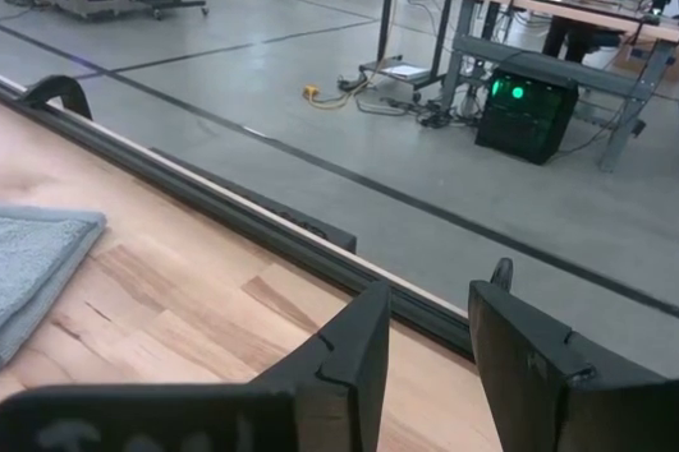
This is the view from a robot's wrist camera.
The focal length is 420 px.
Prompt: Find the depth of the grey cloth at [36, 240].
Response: 32.2 cm

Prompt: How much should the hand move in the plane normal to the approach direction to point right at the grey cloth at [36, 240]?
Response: 28.8 cm to the left, 7.0 cm down

